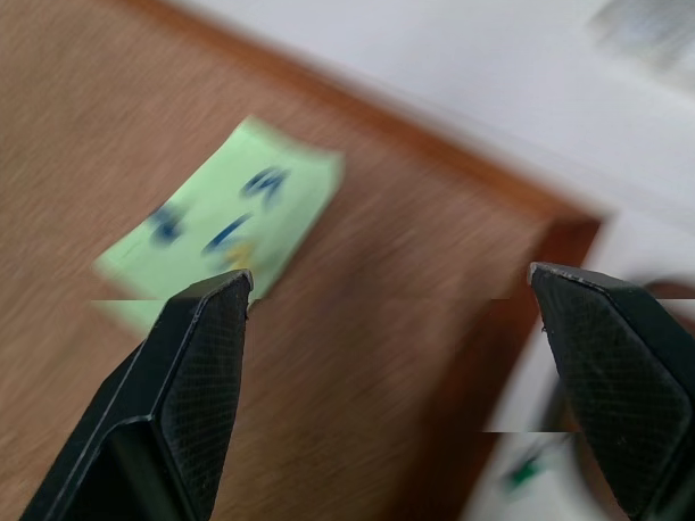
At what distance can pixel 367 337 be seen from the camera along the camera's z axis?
0.461ft

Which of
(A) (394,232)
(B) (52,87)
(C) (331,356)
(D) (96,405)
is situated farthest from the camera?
(B) (52,87)

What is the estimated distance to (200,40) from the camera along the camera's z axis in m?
0.211

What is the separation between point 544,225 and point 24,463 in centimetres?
17.8

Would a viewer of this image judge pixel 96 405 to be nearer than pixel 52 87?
Yes

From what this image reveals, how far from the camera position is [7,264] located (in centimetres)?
14.7

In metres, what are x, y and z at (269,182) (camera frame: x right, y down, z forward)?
(-0.030, -0.029, 0.169)

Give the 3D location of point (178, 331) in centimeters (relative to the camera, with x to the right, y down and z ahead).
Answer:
(-2.7, 1.1, 7.0)

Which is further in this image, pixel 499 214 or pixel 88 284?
pixel 499 214

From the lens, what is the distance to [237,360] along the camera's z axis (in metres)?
0.091

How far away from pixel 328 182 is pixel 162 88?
0.091 metres

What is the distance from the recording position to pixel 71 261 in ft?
0.488

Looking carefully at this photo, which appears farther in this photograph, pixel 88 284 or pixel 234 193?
pixel 234 193

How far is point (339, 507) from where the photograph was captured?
11.6 cm

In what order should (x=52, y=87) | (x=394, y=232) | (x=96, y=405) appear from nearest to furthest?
1. (x=96, y=405)
2. (x=394, y=232)
3. (x=52, y=87)

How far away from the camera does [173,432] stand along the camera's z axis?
61 mm

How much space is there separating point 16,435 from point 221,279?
0.268 feet

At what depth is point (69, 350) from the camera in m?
0.133

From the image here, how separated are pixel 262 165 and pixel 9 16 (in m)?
0.165

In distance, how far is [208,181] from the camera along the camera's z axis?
0.168 metres

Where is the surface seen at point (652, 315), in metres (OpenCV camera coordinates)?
(0.048, 0.009, 0.070)

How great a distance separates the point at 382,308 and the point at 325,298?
0.061 ft

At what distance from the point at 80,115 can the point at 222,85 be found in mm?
60
